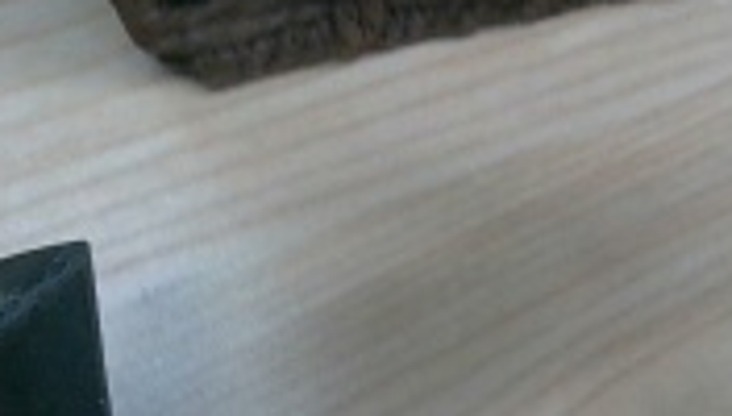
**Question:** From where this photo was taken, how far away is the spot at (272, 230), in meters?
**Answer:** 0.128 m.

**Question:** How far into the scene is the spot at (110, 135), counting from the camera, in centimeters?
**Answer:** 13.8 cm.

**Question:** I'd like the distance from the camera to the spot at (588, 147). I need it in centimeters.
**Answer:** 13.2 cm.

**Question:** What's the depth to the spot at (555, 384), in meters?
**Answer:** 0.115 m.

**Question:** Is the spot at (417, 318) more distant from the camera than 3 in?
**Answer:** Yes.

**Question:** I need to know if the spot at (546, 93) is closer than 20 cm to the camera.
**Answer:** Yes.

